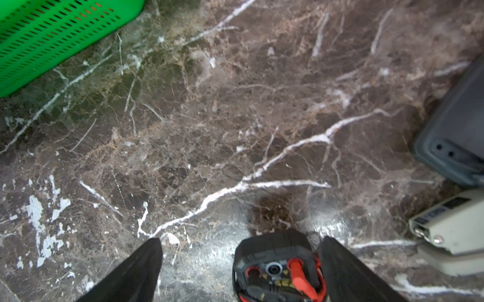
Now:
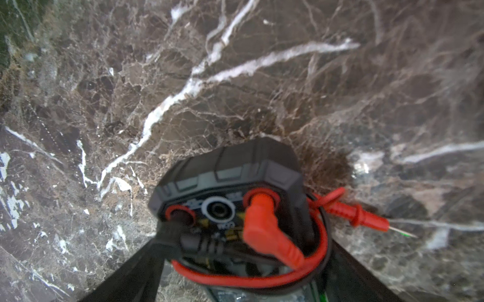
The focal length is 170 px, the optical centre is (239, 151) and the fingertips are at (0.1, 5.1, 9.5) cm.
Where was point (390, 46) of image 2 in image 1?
[344, 190]
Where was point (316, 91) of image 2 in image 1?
[311, 203]
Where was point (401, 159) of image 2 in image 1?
[353, 245]
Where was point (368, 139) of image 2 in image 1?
[336, 232]
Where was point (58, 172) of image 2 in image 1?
[115, 222]
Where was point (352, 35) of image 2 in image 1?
[327, 181]
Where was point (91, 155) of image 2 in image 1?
[153, 214]
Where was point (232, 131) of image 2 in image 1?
[262, 215]
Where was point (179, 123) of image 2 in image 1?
[228, 205]
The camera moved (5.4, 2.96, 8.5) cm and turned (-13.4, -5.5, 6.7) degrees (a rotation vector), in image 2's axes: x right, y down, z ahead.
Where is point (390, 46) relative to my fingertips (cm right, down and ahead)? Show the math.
Match in image 1: (344, 190)
Lens distortion: small, but non-square pixels can throw off triangulation
Depth by eye ~ 7.9 cm
Right of the camera ~ 7.1 cm
Down from the camera ~ -4.6 cm
From the fingertips = (right, down, depth) - fingertips = (7.1, -4.6, 7.9) - (0.1, 5.1, 9.5) = (7.0, -9.7, -1.6) cm
Would the fingertips close on that exact spot? no
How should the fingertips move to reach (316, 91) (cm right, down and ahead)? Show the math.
Match in image 1: (311, 203)
Lens distortion: small, but non-square pixels can throw off triangulation
Depth by eye ~ 9.2 cm
Right of the camera ~ 4.2 cm
Down from the camera ~ -3.0 cm
From the fingertips = (right, down, depth) - fingertips = (4.2, -3.0, 9.2) - (0.1, 5.1, 9.5) = (4.1, -8.1, -0.3) cm
Would the fingertips close on that exact spot? no
